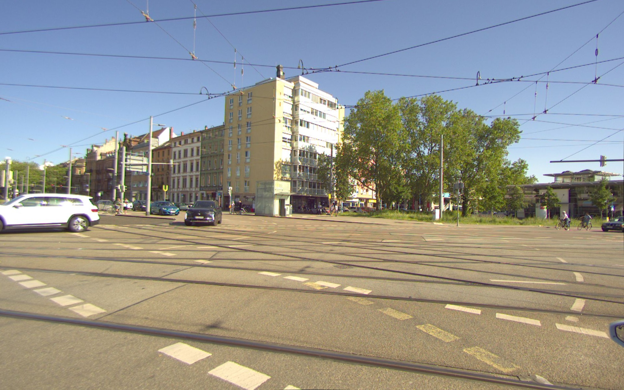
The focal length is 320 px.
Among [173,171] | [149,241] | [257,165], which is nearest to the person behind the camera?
[149,241]

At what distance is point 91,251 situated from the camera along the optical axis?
27.9ft

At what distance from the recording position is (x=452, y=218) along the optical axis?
36.5 m

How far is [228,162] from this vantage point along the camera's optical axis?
64.1 meters

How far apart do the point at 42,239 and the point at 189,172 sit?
67391mm

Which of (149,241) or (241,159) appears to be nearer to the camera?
(149,241)

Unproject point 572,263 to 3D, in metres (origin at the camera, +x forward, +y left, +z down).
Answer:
(8.72, -7.03, 1.72)

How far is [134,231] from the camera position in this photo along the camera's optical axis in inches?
552

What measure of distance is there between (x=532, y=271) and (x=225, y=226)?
14610 mm

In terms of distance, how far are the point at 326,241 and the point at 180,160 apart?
7414cm

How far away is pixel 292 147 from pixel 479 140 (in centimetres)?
3288

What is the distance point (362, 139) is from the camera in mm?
52170

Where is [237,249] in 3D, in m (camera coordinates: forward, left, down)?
(9.34, 2.24, 1.47)

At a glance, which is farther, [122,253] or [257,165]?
[257,165]

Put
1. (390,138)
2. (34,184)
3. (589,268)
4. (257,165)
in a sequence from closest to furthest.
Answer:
1. (589,268)
2. (390,138)
3. (257,165)
4. (34,184)

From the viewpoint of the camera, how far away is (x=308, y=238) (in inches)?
503

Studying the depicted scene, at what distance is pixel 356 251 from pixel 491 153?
48194 millimetres

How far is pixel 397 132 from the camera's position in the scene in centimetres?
4804

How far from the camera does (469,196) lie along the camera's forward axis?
56.8 meters

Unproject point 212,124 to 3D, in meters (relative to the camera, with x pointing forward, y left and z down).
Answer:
(67.58, 21.46, -14.75)

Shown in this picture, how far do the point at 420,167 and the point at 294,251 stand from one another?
150 ft

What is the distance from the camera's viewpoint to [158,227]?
16144 mm

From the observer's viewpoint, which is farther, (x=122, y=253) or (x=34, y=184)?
(x=34, y=184)
